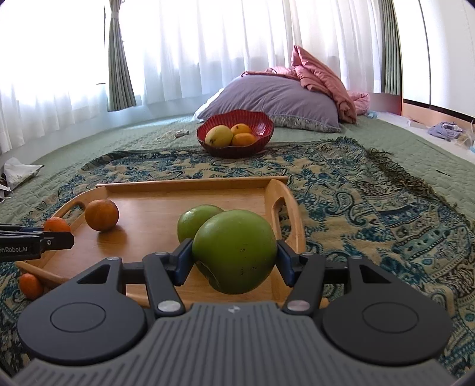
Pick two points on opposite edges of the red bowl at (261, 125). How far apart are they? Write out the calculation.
Real size ≈ 21.6 cm
Opposite edges: (196, 134), (272, 134)
Size in the image = 272 - 196 = 76 px
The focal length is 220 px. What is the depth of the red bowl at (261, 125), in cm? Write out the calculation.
Depth = focal length · real size / size in the image = 220 · 21.6 / 76 = 62.5 cm
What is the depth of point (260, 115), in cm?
64.0
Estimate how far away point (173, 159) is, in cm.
57.3
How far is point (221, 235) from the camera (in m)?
0.110
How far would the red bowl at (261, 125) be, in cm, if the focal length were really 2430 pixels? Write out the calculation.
Depth = focal length · real size / size in the image = 2430 · 21.6 / 76 = 690.6 cm
